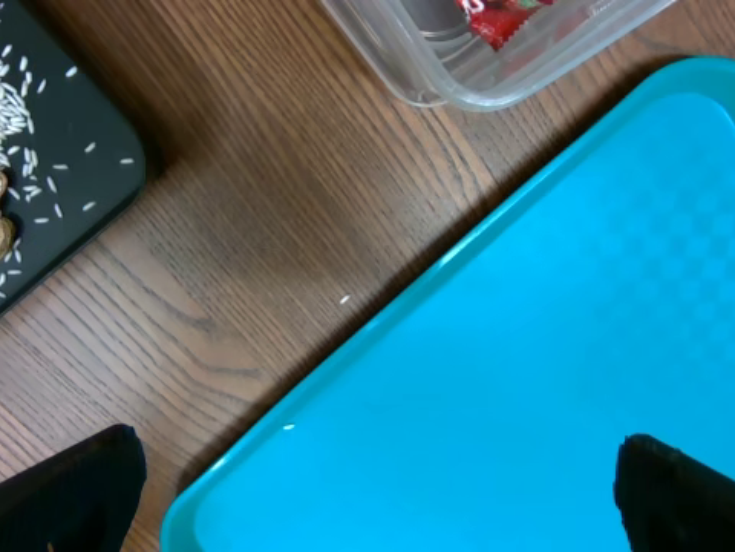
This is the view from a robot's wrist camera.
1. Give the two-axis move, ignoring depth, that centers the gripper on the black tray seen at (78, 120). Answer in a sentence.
Translate 5.5 inches left and 1.5 inches up.
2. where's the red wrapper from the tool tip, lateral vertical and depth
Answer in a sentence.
It needs 1.8 inches right, 2.9 inches up and 6.0 inches forward.
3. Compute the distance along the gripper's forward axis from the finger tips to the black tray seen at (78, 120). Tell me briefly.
Around 6.4 inches forward.
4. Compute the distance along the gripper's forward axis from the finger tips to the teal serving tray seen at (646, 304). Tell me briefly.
Around 6.9 inches forward.
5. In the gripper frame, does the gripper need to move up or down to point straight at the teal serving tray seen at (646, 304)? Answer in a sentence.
For pointing at the teal serving tray seen at (646, 304), the required vertical shift in the gripper's frame is down.
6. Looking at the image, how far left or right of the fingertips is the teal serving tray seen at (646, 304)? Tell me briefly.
Maybe 5.9 inches right.
